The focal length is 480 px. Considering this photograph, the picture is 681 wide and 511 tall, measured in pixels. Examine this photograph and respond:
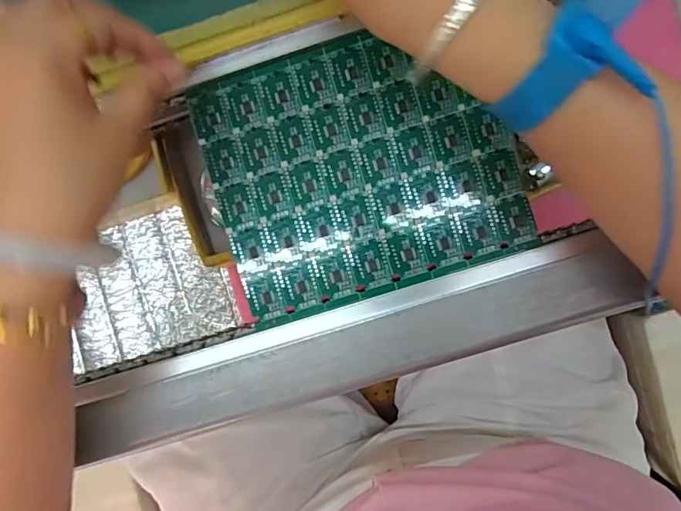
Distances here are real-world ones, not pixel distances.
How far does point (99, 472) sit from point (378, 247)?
0.42 meters

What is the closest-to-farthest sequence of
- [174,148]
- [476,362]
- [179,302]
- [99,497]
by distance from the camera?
[174,148] < [179,302] < [476,362] < [99,497]

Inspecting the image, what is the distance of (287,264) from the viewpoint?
0.29m

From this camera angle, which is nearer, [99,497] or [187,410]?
[187,410]

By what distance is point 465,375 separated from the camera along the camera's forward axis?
438mm

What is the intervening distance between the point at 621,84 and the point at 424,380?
13.14 inches

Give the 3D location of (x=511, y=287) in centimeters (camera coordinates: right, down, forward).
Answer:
(9.7, 1.8, 27.1)

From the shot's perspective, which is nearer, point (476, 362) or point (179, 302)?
point (179, 302)

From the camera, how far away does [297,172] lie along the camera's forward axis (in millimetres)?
286

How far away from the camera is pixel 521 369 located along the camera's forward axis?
413 mm

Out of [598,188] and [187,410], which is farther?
[187,410]

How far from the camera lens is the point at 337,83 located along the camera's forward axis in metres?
0.28

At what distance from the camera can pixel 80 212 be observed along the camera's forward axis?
0.654ft

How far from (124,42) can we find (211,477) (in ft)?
1.21

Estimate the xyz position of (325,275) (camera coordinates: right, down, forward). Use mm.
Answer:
(-9, 12, 286)

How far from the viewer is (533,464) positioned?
0.36m

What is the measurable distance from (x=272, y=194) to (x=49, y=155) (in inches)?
4.90

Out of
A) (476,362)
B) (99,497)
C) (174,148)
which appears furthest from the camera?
(99,497)

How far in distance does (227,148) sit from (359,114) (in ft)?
0.27

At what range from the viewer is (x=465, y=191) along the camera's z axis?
28.1cm

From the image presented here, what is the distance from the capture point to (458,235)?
282 mm

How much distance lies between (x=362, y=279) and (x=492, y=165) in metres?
0.10

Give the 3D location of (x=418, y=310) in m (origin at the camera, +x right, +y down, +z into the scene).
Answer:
(0.045, 0.032, 0.274)
